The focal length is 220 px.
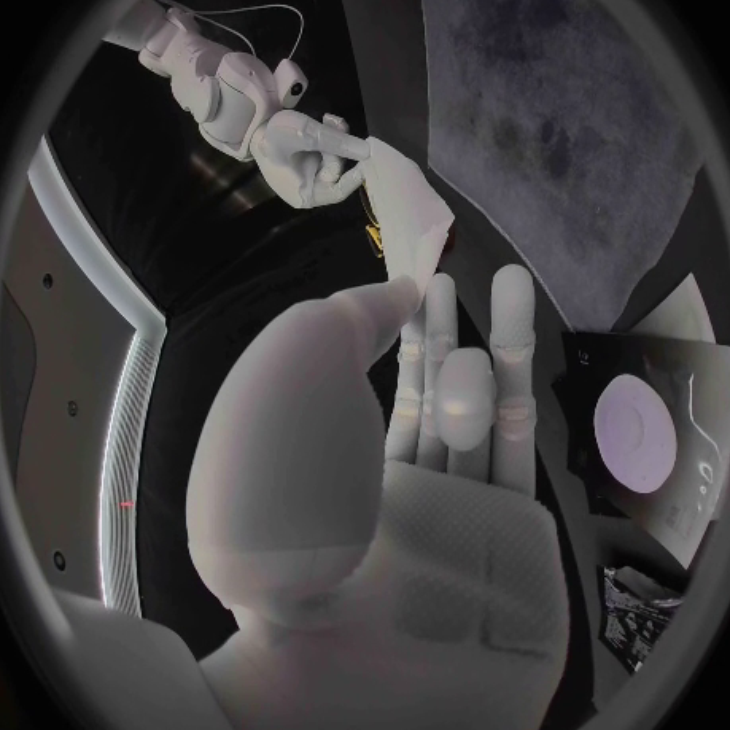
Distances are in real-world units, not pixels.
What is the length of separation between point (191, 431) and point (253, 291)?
0.61 meters

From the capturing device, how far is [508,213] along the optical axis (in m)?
0.18

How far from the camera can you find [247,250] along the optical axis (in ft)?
3.64

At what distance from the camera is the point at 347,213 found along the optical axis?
1016 mm

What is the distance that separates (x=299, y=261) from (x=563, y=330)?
1.02 m

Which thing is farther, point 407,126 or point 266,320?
point 266,320

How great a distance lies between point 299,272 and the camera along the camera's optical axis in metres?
0.93

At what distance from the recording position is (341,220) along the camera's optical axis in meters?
1.01

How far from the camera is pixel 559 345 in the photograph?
16.6cm

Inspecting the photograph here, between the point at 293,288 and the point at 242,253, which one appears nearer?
the point at 293,288

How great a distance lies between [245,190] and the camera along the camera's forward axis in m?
0.86

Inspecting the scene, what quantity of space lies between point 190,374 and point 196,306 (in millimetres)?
428

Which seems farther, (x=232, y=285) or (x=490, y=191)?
(x=232, y=285)

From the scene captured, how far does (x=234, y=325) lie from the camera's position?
920mm

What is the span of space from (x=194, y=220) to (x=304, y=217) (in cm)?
61.7

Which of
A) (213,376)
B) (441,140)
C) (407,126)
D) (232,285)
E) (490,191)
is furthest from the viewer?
(232,285)

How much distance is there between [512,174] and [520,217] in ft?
0.12

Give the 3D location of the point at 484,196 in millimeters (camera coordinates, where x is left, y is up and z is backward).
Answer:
(-142, 162, -204)

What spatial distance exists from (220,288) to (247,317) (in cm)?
38.8

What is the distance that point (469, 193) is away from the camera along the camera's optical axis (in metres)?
0.23

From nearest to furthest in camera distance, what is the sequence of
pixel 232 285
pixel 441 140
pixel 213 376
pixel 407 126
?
pixel 441 140 < pixel 407 126 < pixel 213 376 < pixel 232 285

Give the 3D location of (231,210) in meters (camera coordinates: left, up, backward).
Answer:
(0.706, 0.643, -0.898)

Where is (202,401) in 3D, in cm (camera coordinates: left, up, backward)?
(73.2, -13.4, -81.1)
